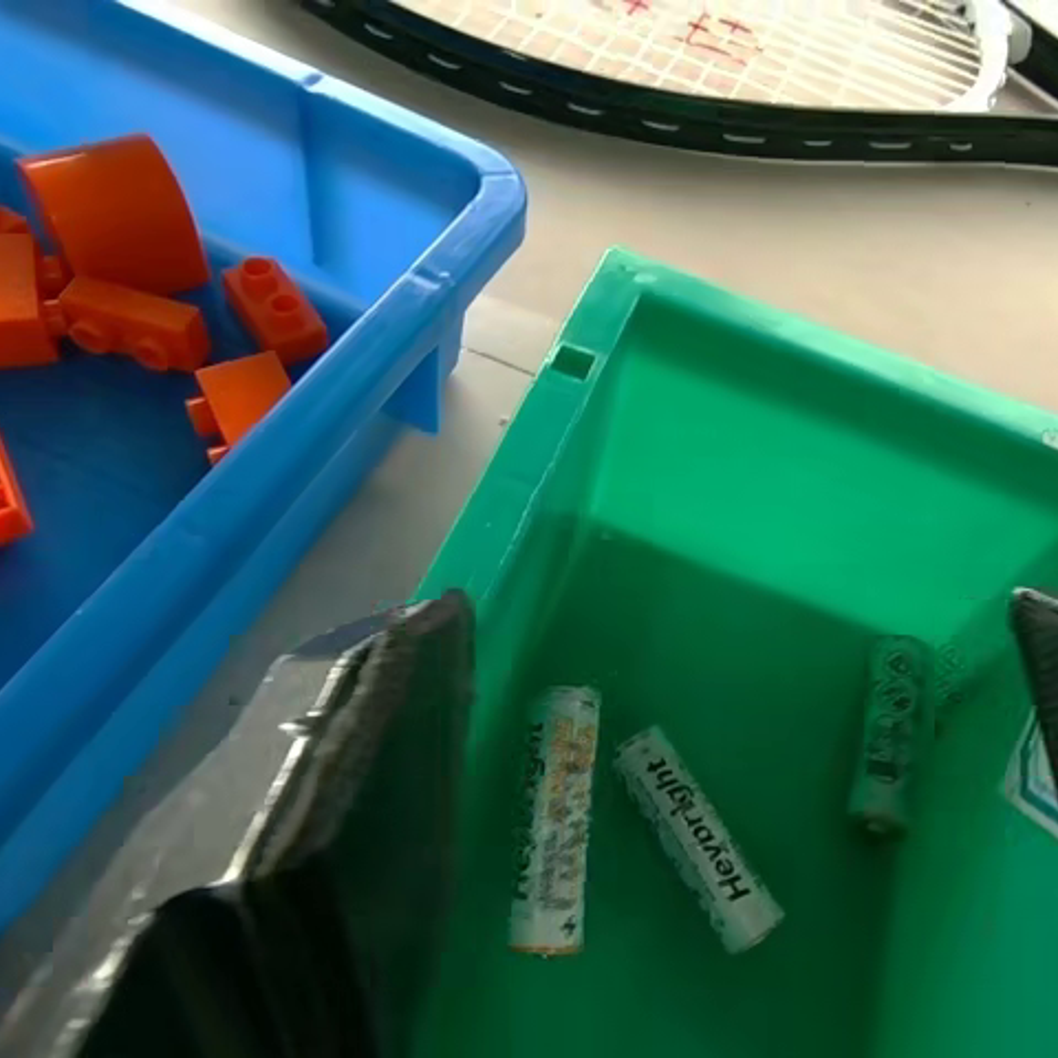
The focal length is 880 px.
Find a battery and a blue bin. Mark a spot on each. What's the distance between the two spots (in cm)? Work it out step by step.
Battery: pixel (708, 860), depth: about 18.4 cm
Blue bin: pixel (91, 627), depth: about 12.8 cm
Difference in the image plane: about 11.1 cm
Depth difference = 18.4 - 12.8 = 5.6 cm
Straight-line distance = sqrt(difference in the image plane^2 + depth difference^2) = sqrt(11.1^2 + 5.6^2) = 12.4 cm
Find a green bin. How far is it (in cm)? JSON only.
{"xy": [728, 494], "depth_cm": 21.1}
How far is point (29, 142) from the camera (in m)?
0.248
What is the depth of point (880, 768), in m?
0.208
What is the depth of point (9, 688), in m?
0.121
